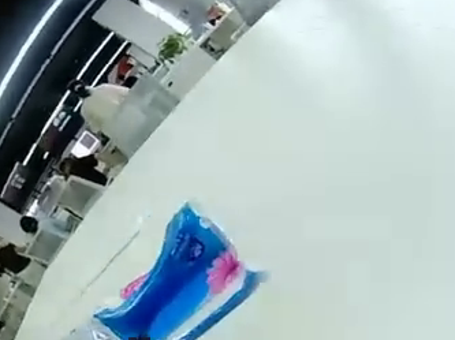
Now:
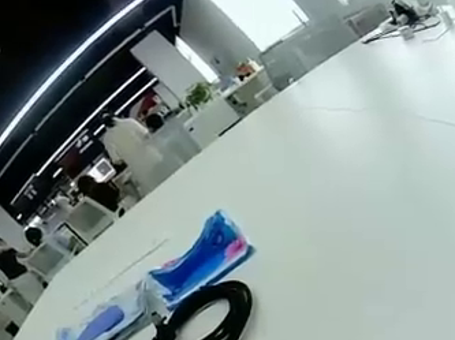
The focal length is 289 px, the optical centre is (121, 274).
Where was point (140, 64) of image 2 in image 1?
[106, 30]
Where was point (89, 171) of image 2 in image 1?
[72, 147]
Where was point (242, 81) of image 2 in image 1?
[214, 25]
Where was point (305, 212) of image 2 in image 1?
[350, 190]
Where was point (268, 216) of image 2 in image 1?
[278, 197]
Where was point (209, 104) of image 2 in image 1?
[184, 55]
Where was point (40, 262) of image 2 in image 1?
[40, 251]
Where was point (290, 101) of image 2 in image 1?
[271, 27]
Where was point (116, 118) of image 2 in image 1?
[92, 87]
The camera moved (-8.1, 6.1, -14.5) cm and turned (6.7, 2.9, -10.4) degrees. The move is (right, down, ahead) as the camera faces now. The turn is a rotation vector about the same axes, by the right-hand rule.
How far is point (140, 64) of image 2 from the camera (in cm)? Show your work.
In image 1: (106, 30)
Lens distortion: too large to triangulate
Depth by eye ~ 474.9 cm
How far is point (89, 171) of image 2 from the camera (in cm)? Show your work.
In image 1: (72, 147)
Lens distortion: too large to triangulate
Depth by eye ~ 354.1 cm
